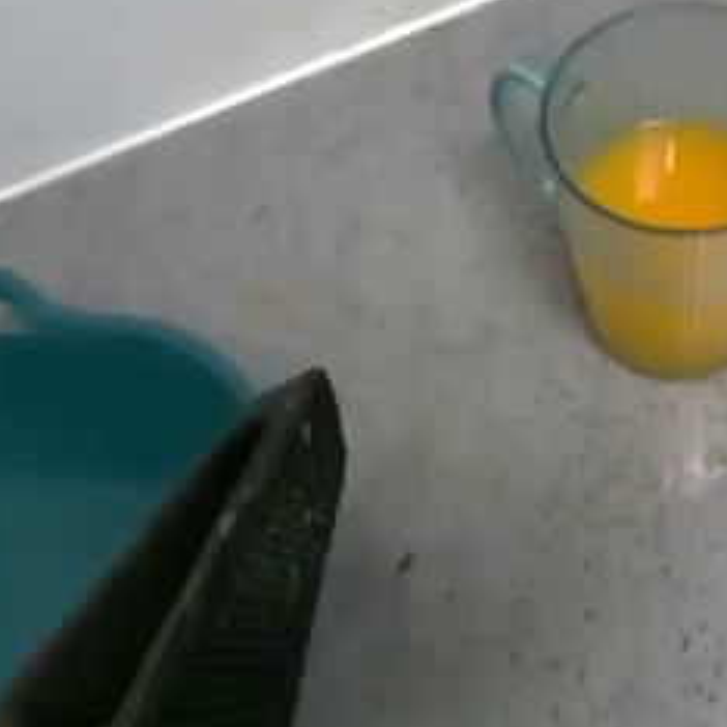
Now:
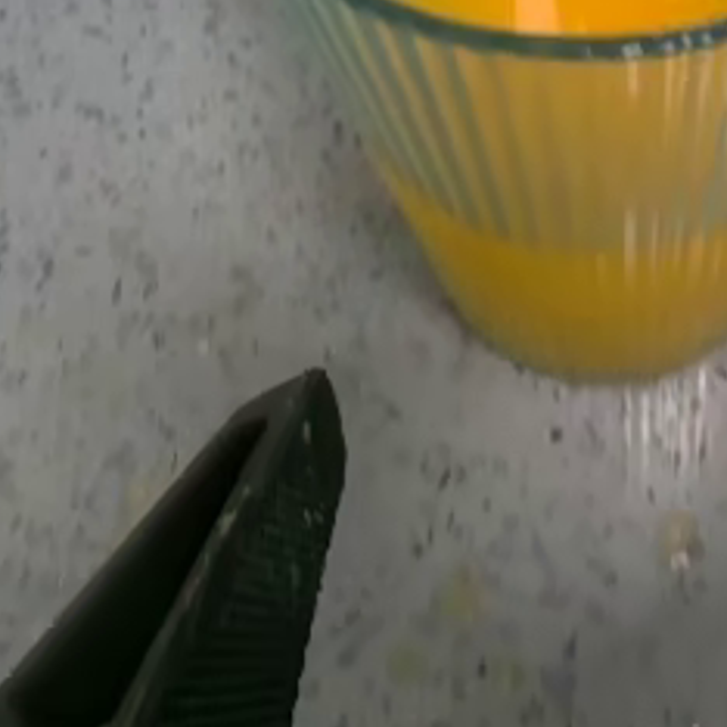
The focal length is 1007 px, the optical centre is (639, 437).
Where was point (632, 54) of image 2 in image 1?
[700, 240]
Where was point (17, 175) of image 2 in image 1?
[362, 273]
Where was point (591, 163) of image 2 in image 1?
[683, 275]
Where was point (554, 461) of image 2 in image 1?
[650, 420]
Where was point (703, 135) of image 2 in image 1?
[726, 265]
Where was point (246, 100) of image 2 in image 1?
[483, 233]
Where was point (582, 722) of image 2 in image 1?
[667, 547]
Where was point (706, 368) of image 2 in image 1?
out of view
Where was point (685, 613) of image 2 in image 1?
[720, 496]
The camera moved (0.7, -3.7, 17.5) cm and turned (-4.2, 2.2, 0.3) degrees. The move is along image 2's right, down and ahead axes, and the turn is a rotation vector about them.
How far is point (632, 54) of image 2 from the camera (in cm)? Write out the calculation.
In image 1: (700, 240)
Lens distortion: small
With the camera's turn undone = (700, 240) rotated by (4.2, -2.2, -0.3) degrees = (661, 162)
Parallax in y = 162 - 54 = 108 px
Pixels from centre = 162 - 437 = -275 px
Depth = (focal length × move down - pixels from centre × move ahead) / parallax = (1007 × (-3.7) - (-275) × 17.5) / 108 = (-3725.9 - (-4812.5)) / 108 = 1086.6 / 108 = 10.1 cm
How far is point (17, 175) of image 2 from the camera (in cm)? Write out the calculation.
In image 1: (362, 273)
Lens distortion: too large to triangulate
Depth ≈ 20.8 cm
